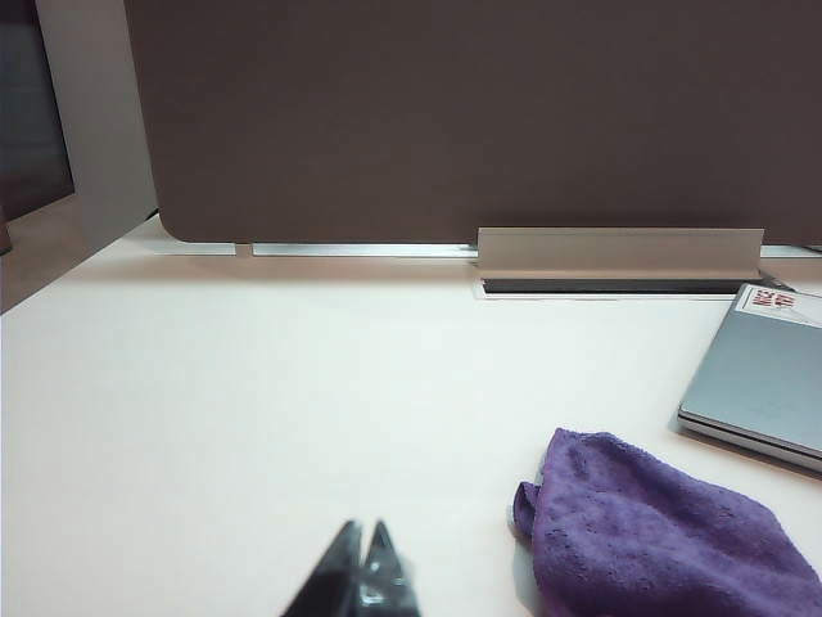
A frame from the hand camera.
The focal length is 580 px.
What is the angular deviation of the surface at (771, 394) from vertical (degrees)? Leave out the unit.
89

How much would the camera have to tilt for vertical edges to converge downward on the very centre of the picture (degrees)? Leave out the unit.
67

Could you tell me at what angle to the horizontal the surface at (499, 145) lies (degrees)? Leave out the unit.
85

